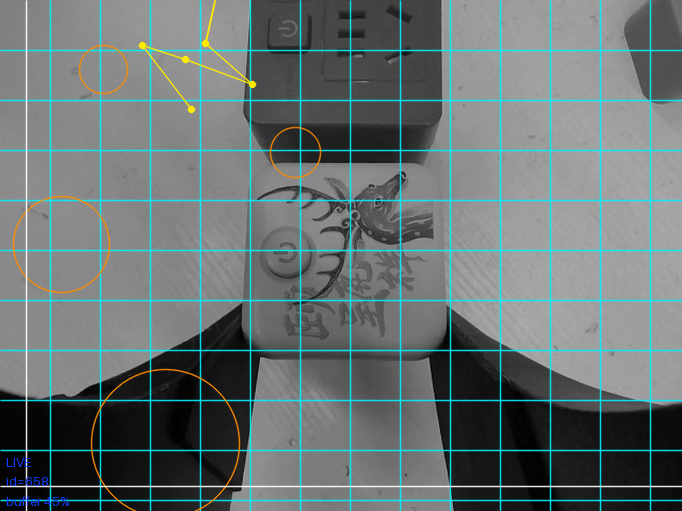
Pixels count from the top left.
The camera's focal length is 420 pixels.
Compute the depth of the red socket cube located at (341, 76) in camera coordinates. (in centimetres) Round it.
The distance between the lens and the red socket cube located at (341, 76) is 12 cm.
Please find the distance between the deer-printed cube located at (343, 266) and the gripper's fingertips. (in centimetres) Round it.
The distance from the fingertips to the deer-printed cube located at (343, 266) is 4 cm.
